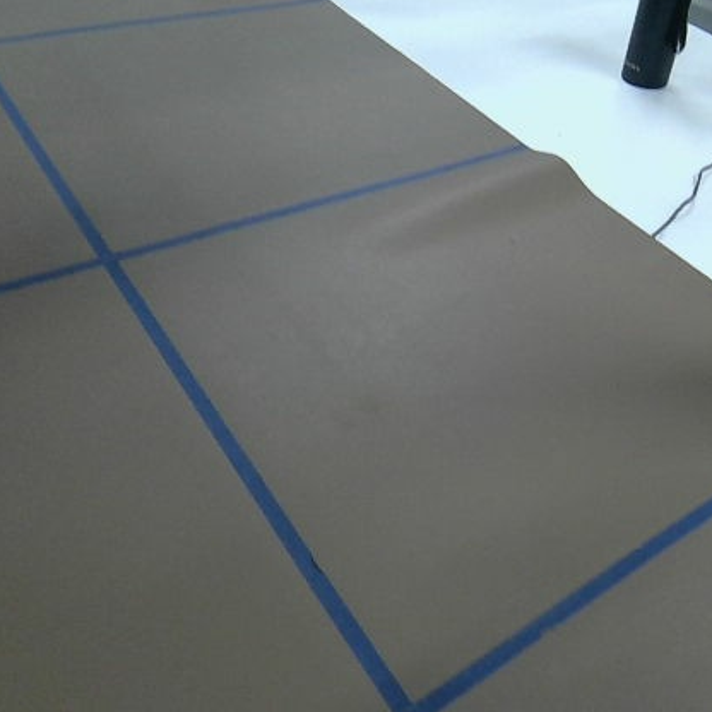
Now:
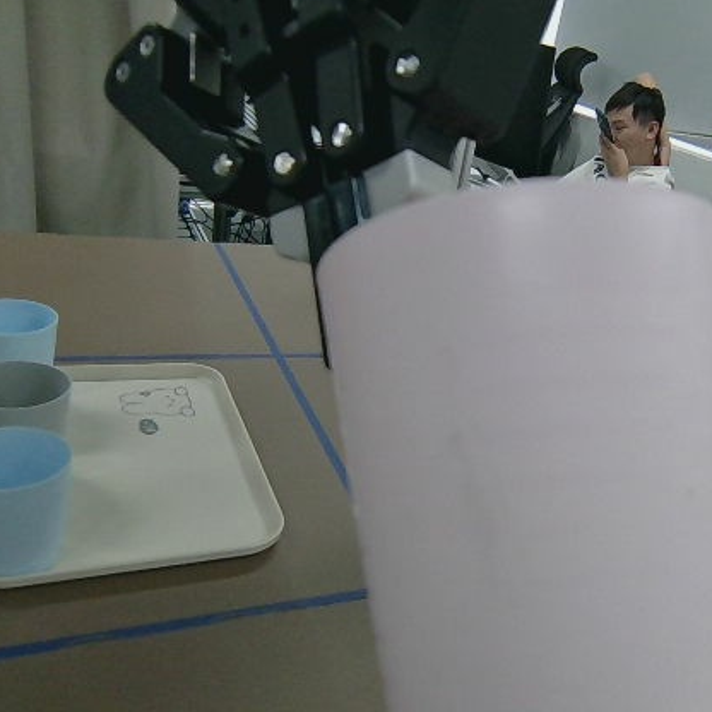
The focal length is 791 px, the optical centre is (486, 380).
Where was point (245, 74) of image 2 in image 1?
out of view
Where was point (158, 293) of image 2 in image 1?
out of view
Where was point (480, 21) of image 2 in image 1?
out of view
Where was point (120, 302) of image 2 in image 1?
out of view
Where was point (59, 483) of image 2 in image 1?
out of view
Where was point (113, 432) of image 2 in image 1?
out of view
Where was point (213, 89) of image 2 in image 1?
out of view
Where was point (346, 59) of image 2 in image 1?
out of view
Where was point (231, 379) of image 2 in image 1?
out of view
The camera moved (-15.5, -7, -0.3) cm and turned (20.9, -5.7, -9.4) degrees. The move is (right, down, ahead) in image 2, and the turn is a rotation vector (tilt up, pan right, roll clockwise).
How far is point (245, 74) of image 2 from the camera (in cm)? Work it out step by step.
Match in image 1: out of view, so can't triangulate
Depth by eye ≈ 19.8 cm
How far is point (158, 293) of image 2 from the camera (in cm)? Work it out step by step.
Match in image 1: out of view, so can't triangulate
Depth by eye ≈ 100.5 cm
